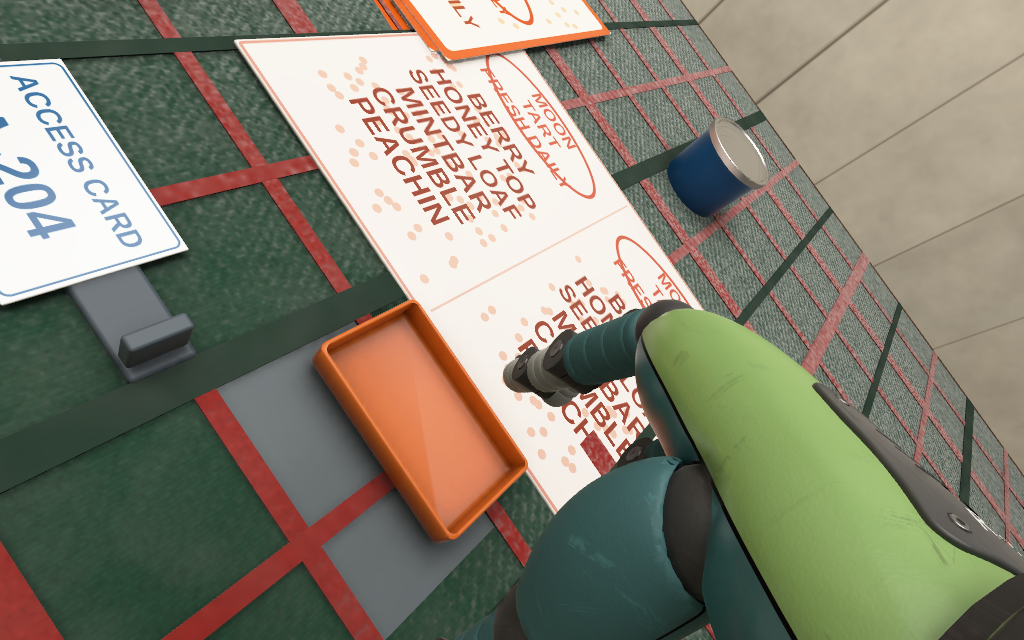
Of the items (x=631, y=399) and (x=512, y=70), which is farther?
(x=512, y=70)

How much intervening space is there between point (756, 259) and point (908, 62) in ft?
3.666

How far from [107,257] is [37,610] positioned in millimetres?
172

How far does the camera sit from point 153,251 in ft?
1.051

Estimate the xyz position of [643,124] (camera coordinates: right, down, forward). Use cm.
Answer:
(17.8, -26.5, 76.4)

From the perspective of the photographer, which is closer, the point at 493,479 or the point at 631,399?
the point at 493,479

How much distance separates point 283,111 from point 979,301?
6.105 feet

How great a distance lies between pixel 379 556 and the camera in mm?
327

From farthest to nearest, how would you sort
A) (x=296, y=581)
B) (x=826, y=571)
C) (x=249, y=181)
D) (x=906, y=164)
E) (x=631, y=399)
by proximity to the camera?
(x=906, y=164) → (x=631, y=399) → (x=249, y=181) → (x=296, y=581) → (x=826, y=571)

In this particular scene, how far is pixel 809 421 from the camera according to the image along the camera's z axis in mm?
91

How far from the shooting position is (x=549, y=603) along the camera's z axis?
0.337ft

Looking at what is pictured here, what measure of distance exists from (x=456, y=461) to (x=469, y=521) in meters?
0.045

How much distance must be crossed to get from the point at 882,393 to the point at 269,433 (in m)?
0.858

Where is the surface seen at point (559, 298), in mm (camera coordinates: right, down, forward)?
(43, -19, 508)

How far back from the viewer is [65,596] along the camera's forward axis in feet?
0.802

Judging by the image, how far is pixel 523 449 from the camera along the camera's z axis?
41.5 cm

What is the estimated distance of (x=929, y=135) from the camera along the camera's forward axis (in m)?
1.485

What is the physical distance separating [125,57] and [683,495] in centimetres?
44.3

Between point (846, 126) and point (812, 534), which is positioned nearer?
point (812, 534)

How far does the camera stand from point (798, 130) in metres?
1.664

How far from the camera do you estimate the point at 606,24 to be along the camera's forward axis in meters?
0.829

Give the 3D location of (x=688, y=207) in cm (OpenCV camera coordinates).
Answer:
(23.0, -14.7, 73.3)

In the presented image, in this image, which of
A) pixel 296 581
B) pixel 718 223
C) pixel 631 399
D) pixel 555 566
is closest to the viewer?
pixel 555 566
